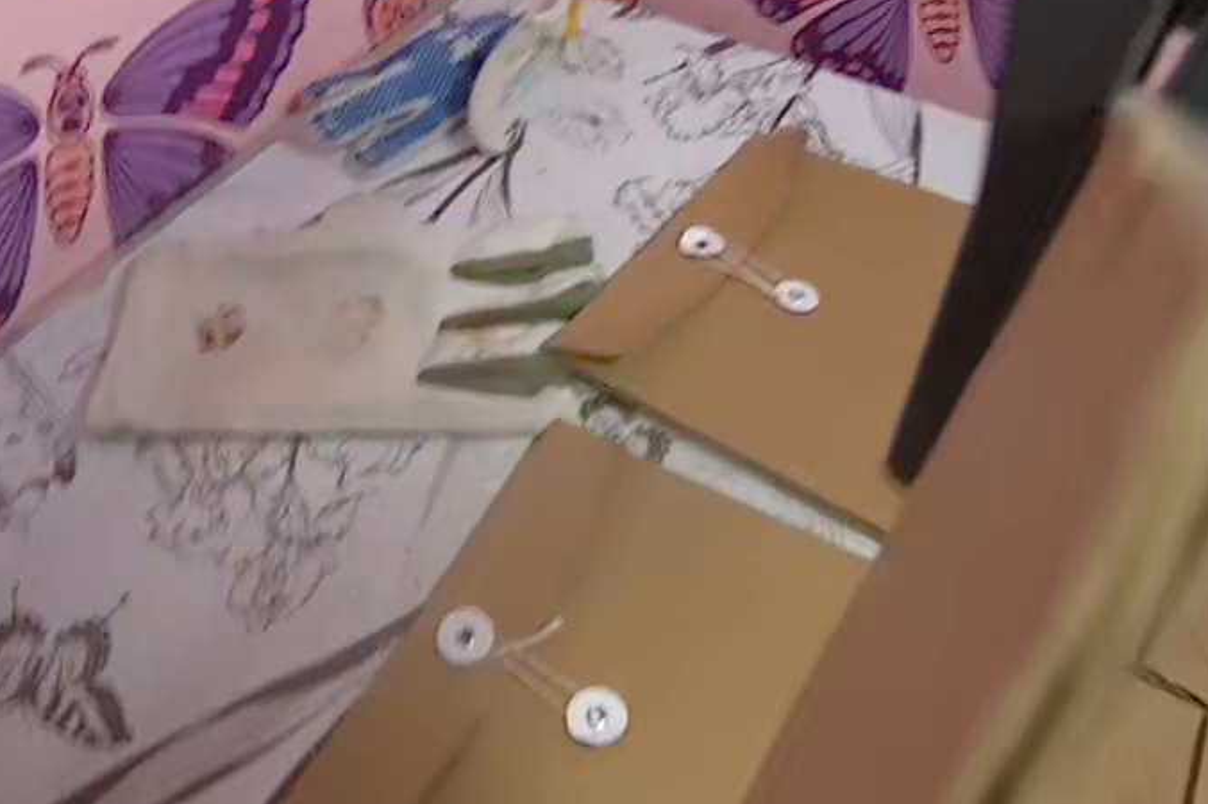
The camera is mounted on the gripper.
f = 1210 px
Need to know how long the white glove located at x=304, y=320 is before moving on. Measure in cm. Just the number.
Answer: 23.9
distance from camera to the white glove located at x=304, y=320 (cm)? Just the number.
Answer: 63.5
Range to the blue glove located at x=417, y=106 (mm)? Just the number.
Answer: 775
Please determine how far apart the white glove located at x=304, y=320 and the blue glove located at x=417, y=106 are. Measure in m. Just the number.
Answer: 0.194
